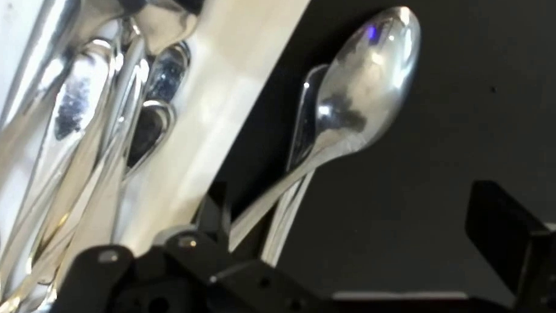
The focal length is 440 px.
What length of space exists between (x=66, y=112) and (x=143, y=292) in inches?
3.52

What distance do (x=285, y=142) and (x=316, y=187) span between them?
0.028 m

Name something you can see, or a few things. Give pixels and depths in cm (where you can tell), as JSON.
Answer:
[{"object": "round black table", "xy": [531, 108], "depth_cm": 22.5}, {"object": "white cutlery tray", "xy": [253, 42]}]

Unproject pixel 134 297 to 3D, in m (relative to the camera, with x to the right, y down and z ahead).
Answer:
(-0.035, 0.034, 0.107)

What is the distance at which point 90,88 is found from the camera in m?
0.166

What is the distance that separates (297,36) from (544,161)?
152mm

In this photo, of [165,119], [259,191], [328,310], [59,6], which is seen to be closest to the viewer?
[328,310]

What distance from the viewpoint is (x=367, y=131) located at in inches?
7.61

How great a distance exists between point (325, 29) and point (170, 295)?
0.125m

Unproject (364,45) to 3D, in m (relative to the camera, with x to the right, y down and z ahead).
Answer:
(0.036, -0.046, 0.186)

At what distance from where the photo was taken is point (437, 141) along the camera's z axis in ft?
0.715

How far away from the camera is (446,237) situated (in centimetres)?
23.8

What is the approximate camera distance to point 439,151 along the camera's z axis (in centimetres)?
22.0

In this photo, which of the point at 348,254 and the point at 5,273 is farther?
the point at 348,254

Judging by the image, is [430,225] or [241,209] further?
[430,225]

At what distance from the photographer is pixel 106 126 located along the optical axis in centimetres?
17.2

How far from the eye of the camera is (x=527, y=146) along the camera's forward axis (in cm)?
23.2

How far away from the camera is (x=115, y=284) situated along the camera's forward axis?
9.7cm
